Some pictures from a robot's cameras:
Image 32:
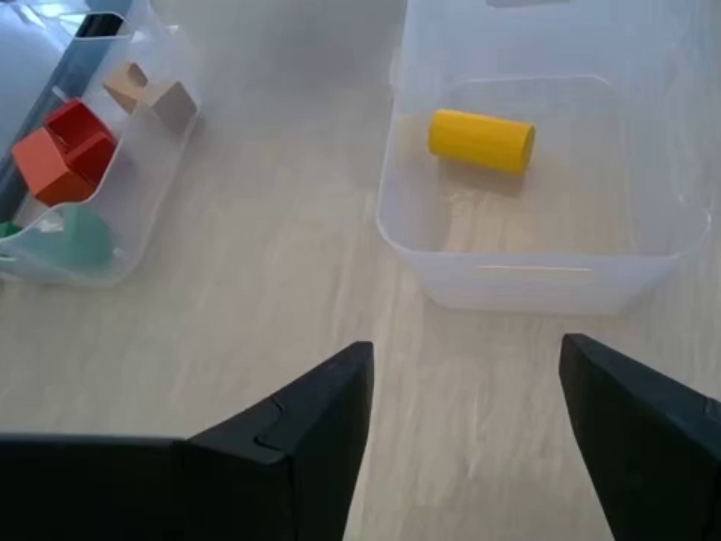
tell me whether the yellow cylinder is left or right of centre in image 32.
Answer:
Right
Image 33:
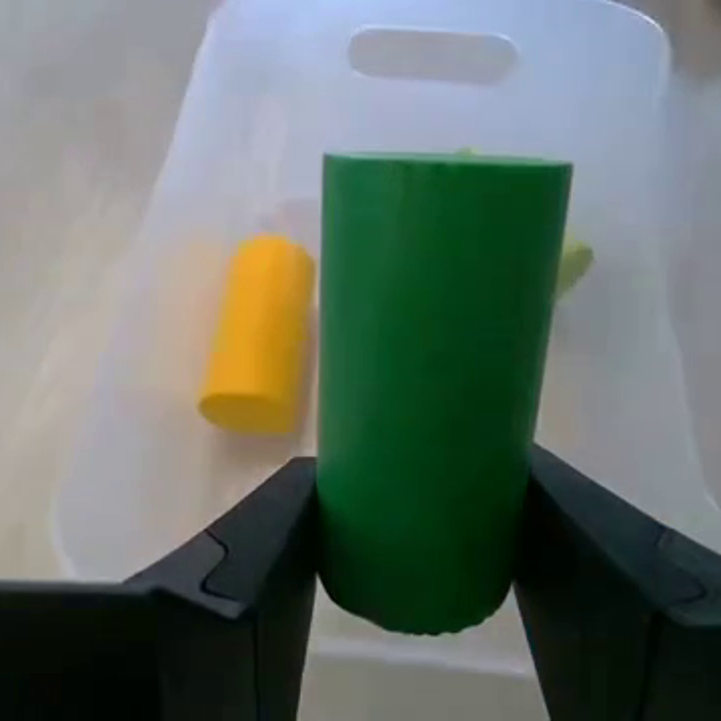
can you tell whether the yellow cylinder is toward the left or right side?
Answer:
Left
